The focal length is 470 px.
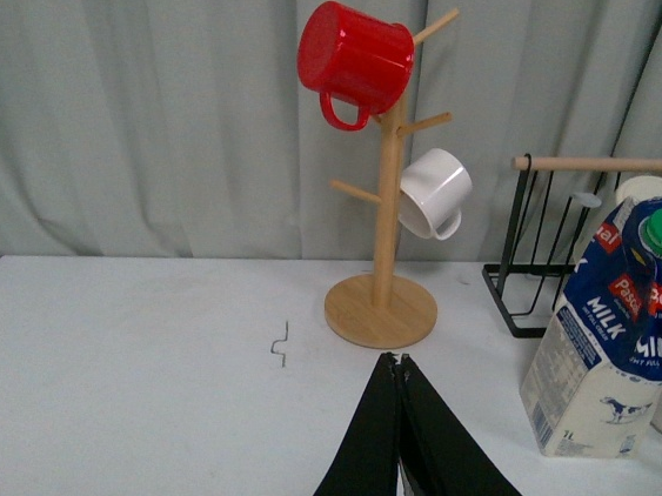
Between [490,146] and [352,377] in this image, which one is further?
[490,146]

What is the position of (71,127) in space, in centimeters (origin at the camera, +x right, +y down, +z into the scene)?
(-27.6, -12.8, 50.6)

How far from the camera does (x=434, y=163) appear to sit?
0.468 m

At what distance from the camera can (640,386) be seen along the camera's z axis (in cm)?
29.7

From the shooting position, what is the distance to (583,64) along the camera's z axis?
469mm

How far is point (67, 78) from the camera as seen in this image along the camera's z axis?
47.6cm

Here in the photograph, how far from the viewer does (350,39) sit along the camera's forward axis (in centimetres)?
34.2

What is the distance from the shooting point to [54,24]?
44.8 cm

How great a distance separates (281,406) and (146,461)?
0.116m

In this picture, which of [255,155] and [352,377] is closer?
[352,377]

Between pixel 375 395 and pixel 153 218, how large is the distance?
55.8 cm

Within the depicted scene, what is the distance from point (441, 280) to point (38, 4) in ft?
1.672

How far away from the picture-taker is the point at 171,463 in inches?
14.47

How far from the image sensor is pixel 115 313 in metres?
0.532

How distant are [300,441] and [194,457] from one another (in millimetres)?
85

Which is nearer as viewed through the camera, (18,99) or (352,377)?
(352,377)

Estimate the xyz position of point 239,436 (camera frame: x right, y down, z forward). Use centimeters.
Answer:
(-7.6, 15.8, 39.0)

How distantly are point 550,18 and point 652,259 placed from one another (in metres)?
0.289

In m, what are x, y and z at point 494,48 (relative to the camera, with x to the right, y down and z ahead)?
(0.159, -0.194, 0.454)

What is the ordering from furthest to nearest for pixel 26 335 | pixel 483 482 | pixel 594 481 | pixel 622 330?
pixel 26 335 → pixel 594 481 → pixel 622 330 → pixel 483 482

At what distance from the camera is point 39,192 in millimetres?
572

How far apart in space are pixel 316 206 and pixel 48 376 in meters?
0.327

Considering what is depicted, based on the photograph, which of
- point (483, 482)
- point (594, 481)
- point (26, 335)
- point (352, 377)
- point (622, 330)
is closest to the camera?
point (483, 482)
